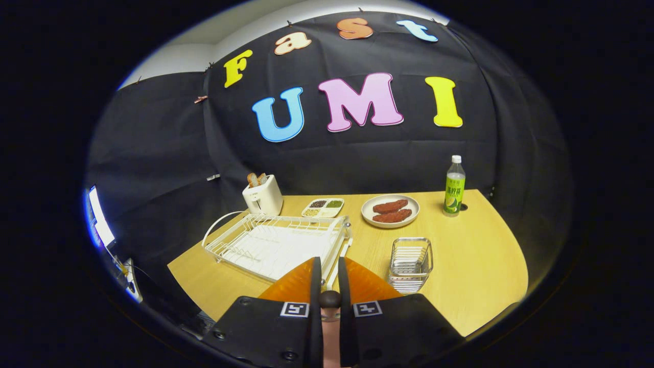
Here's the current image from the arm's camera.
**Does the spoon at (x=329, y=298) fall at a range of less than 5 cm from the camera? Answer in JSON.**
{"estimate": false}

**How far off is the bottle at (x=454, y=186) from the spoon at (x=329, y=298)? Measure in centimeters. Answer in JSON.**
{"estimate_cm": 48.1}

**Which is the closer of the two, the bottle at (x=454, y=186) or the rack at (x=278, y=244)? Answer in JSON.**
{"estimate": "bottle"}

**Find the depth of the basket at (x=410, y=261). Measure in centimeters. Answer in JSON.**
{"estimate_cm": 31.7}

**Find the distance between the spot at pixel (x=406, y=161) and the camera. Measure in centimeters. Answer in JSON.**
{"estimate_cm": 66.8}

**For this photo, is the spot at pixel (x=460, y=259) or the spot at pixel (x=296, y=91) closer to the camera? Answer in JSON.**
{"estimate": "spot at pixel (x=460, y=259)"}

